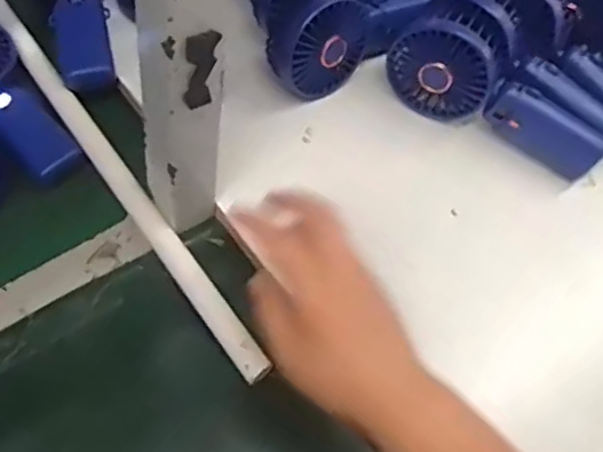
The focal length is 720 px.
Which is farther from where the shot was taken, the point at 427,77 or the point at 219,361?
the point at 427,77

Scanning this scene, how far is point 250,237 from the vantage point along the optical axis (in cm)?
43.8

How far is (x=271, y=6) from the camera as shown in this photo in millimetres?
578

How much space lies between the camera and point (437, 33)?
57.0 cm

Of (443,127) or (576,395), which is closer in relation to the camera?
(576,395)

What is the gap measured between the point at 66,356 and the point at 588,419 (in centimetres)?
35.2

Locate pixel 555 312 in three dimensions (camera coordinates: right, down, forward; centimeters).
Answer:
(18.4, 6.1, 55.6)

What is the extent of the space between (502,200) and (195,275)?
0.25 metres

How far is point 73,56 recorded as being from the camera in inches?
22.94

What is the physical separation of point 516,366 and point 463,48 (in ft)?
0.79

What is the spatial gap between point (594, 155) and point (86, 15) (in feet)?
1.42

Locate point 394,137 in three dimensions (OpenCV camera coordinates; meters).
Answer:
(0.077, -0.075, 0.608)

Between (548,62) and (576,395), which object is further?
(548,62)

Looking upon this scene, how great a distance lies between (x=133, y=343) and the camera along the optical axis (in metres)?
0.50

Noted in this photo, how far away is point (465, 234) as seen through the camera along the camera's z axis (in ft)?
1.88

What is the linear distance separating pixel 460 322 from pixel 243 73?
0.873ft

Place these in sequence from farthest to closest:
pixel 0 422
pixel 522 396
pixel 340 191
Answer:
pixel 340 191, pixel 522 396, pixel 0 422

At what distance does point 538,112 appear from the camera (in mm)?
581

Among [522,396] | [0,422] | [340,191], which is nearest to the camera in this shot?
[0,422]

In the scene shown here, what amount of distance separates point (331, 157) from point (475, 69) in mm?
133

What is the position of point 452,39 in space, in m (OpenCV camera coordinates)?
(0.118, -0.148, 0.566)

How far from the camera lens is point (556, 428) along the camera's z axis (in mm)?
506

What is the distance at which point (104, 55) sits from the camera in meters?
0.59
